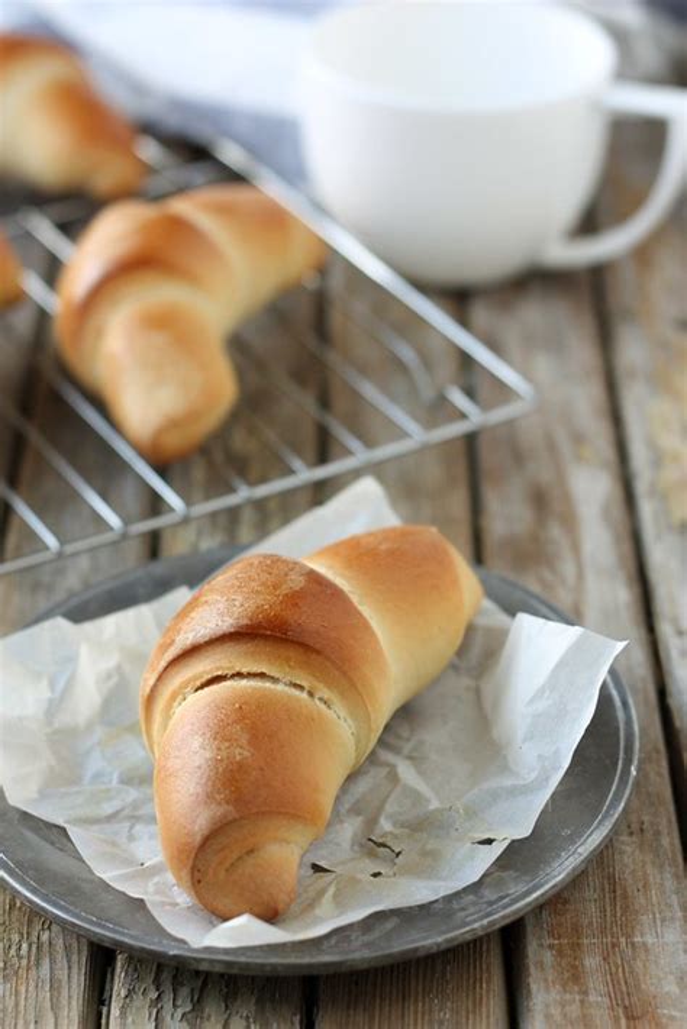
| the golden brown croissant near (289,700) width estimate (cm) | 6 |
